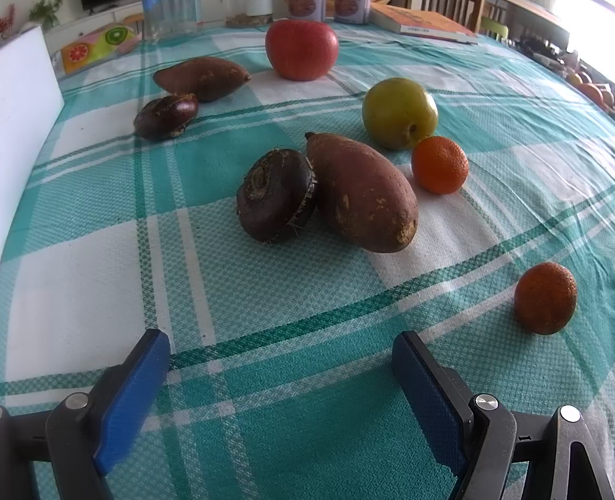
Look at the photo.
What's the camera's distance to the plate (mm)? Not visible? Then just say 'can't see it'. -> can't see it
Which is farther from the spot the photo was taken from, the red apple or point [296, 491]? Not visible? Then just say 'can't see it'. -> The red apple is the farther one.
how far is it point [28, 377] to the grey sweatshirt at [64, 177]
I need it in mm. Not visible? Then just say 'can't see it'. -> can't see it
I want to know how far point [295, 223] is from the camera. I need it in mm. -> Looks like 130 mm.
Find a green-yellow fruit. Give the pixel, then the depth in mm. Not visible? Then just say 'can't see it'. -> [400, 113], 180 mm
